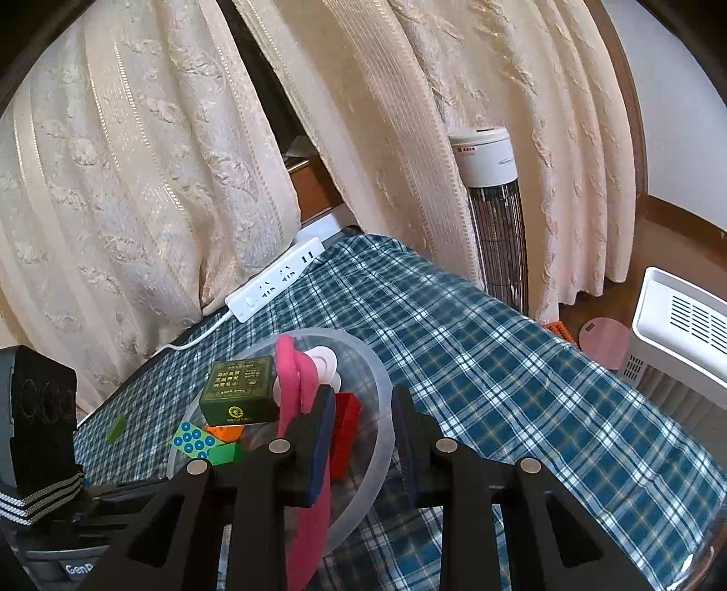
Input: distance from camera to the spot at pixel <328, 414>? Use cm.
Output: 10.2 cm from the camera.
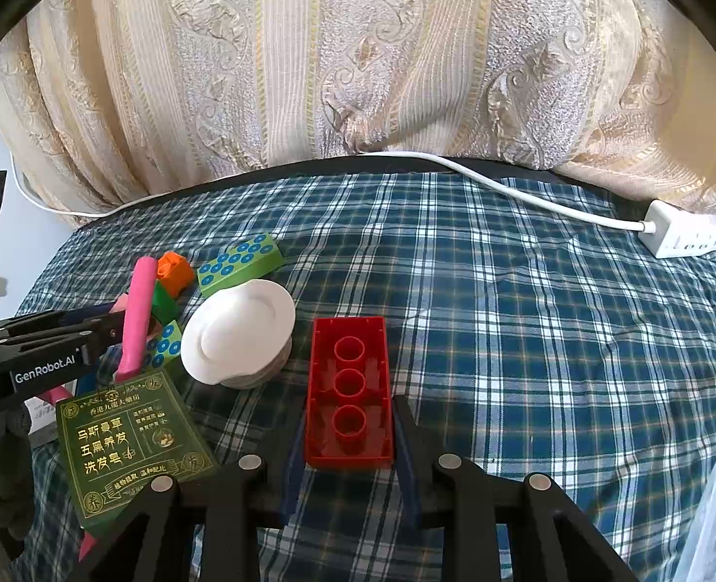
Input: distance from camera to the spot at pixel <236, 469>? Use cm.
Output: 6.9 cm from the camera.
